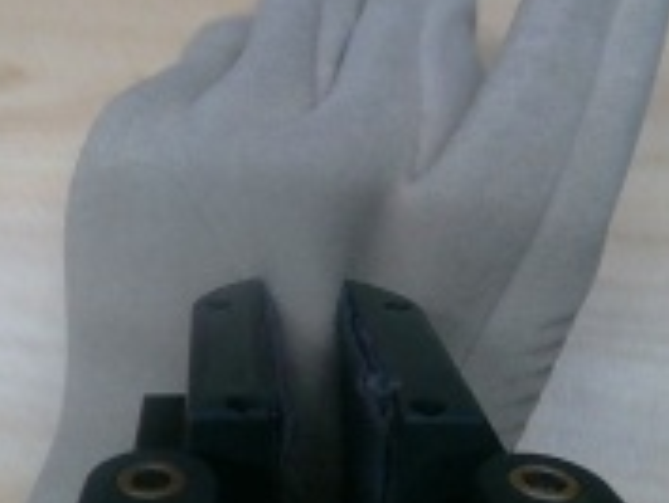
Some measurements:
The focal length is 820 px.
Check the photo: how much farther is the spot at pixel (103,77) than the spot at pixel (81,455)?
roughly 6.1 cm
For this image, determine the depth of the spot at pixel (519,119).
roughly 15.6 cm
How far back from the lens is the spot at pixel (47,20)?
roughly 21.7 cm
How far are the spot at pixel (636,383) and the spot at pixel (47,20) from each other?
roughly 16.9 cm
Distance from camera: which is greater, the spot at pixel (217,482) or the spot at pixel (103,221)?
the spot at pixel (103,221)
Does the spot at pixel (636,383) fall at a range of less than 7 cm from the camera?
no
Estimate the real-world distance between the spot at pixel (81,455) and the spot at pixel (519,119).
roughly 10.1 cm
